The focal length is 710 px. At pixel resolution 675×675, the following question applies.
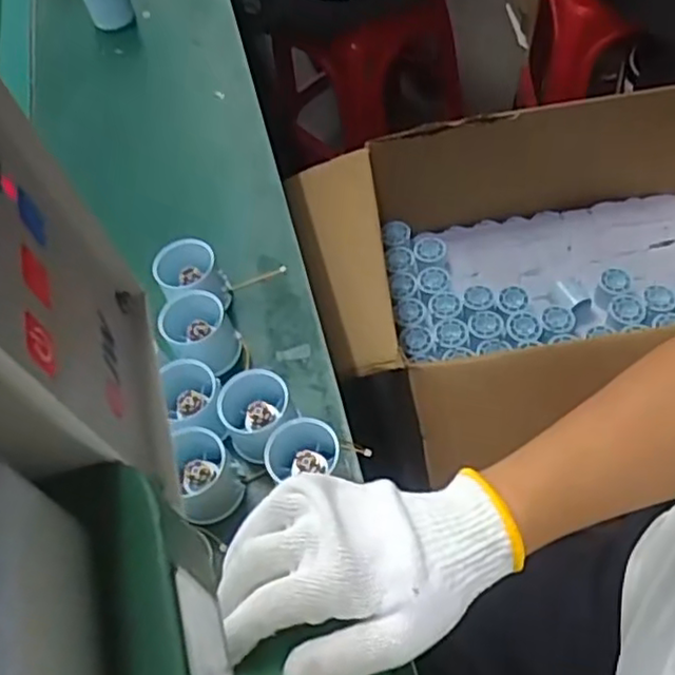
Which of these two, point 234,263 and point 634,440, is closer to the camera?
point 634,440

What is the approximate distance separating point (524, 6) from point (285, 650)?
2291 millimetres

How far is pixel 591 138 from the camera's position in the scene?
1.226 meters

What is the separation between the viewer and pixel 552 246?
1.312m

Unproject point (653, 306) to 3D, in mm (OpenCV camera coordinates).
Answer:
(519, -51, 1136)

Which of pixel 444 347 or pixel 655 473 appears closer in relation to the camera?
pixel 655 473

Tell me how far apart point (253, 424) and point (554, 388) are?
0.481 m

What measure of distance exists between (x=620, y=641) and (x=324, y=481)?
0.965 feet

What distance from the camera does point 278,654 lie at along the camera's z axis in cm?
39.0

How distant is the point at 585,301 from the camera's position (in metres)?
1.175

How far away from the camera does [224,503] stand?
1.701 feet

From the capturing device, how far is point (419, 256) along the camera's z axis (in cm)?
128.1

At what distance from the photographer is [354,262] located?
1.087 meters

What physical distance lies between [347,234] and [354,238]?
0.014 metres

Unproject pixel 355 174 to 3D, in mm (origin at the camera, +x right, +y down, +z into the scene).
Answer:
(31, -270, 1167)

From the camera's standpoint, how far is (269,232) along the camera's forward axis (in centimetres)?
67.0

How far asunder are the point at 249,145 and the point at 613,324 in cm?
67.9

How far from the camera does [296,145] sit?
178.7 centimetres

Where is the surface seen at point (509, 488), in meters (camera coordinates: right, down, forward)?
(0.103, 0.091, 0.418)

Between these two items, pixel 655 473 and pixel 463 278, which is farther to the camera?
pixel 463 278

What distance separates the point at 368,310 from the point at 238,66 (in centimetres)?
36.7

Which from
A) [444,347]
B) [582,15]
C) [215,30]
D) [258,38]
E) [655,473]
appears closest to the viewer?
[655,473]

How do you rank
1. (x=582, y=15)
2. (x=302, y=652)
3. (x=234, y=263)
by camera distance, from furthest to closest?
(x=582, y=15), (x=234, y=263), (x=302, y=652)
